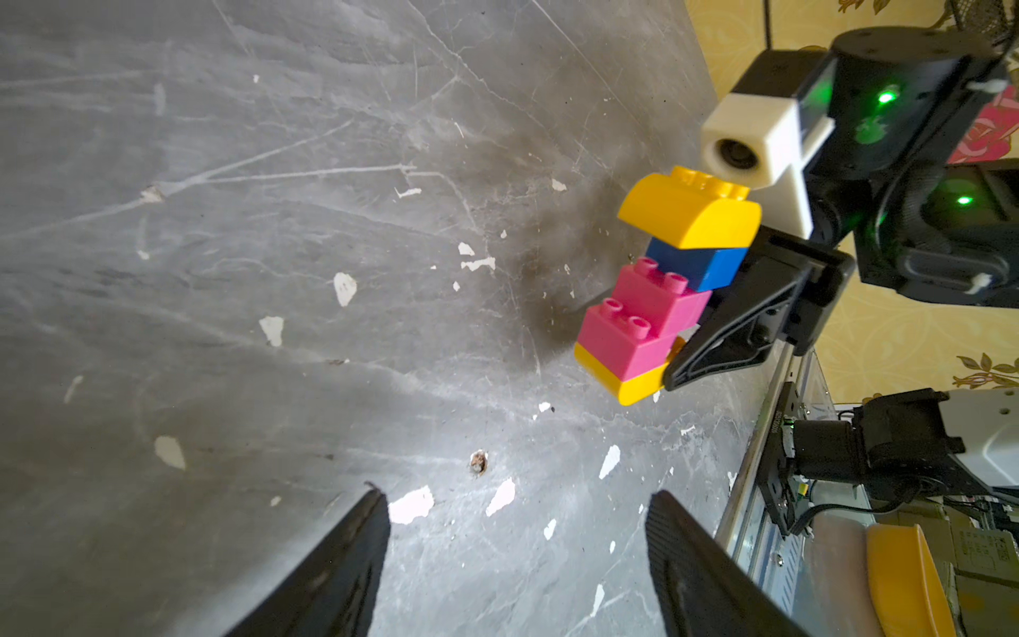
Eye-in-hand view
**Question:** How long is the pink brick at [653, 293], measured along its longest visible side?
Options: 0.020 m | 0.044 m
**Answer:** 0.044 m

